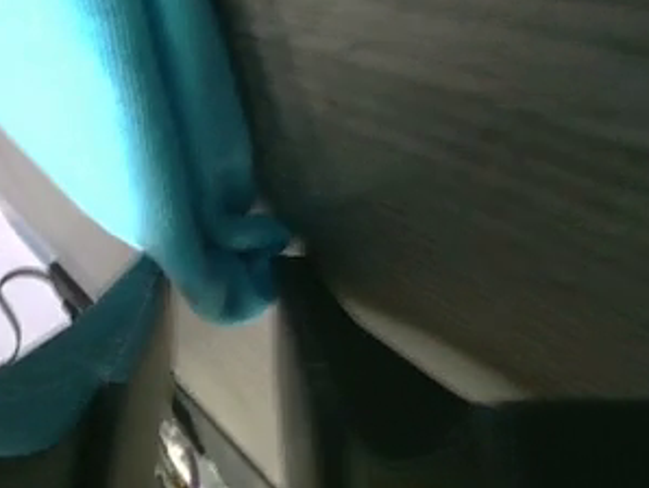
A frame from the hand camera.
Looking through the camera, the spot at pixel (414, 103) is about 0.086 m away.
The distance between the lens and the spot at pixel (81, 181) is 0.161 m.
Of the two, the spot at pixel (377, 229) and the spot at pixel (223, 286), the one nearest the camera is the spot at pixel (377, 229).
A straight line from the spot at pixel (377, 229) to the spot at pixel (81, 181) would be 0.072 m long.
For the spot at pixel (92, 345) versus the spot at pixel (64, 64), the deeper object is the spot at pixel (64, 64).
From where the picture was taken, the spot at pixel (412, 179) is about 0.097 m away.
